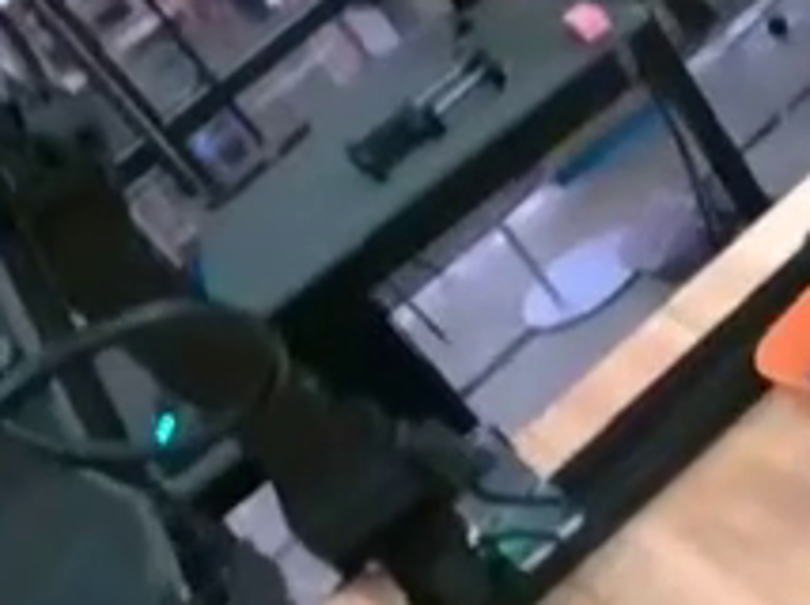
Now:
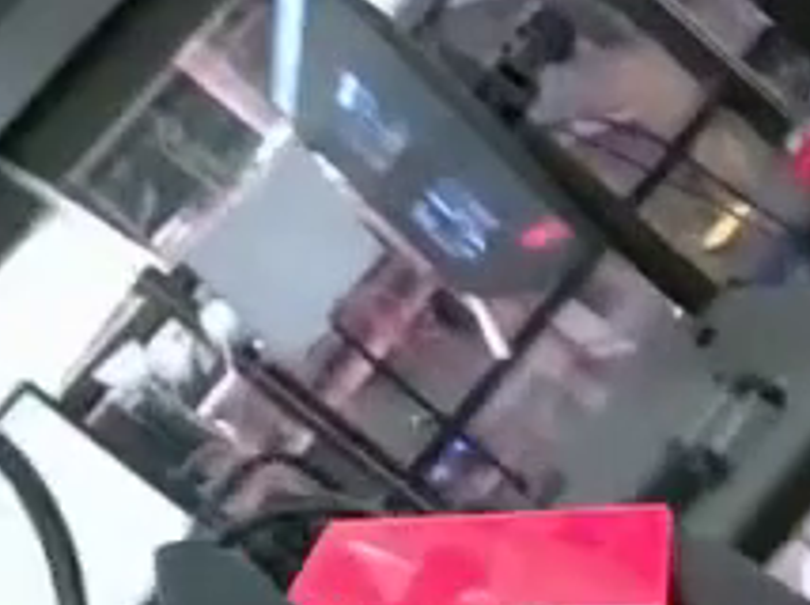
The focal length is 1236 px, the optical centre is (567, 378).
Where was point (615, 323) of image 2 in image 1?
[403, 31]
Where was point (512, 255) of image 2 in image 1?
out of view
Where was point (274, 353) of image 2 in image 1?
out of view
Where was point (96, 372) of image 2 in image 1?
out of view
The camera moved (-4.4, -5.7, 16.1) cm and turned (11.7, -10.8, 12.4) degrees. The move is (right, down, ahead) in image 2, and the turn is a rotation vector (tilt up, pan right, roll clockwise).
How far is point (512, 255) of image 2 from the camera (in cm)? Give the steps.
Same point in image 1: out of view, so can't triangulate
Depth ≈ 101.4 cm
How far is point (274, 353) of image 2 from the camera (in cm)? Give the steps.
Same point in image 1: out of view, so can't triangulate
Depth ≈ 317.5 cm
